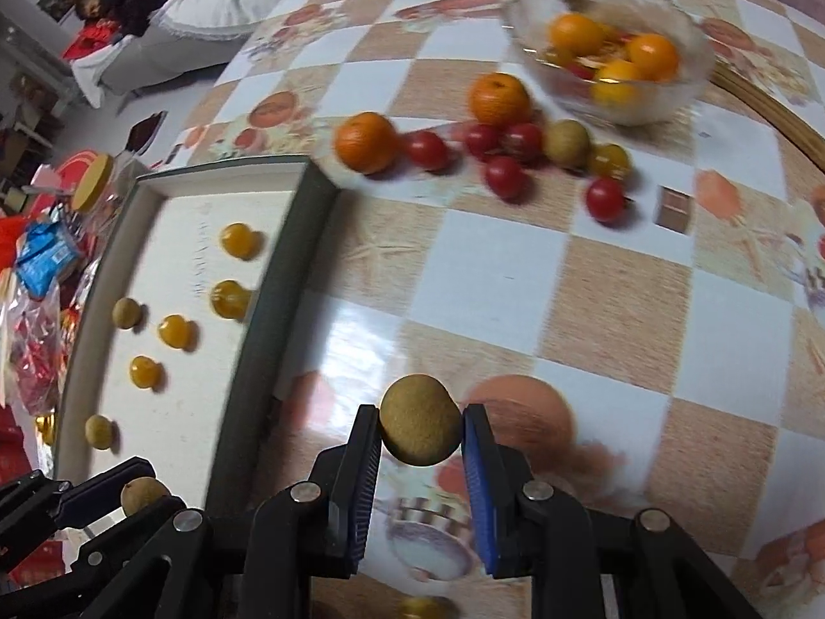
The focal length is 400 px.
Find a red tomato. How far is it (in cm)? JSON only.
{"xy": [423, 145], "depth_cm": 20.1}
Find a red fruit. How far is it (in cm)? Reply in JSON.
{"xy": [505, 177], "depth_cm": 18.3}
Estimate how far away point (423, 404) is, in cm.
11.0
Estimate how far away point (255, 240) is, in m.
0.237
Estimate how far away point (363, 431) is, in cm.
10.5
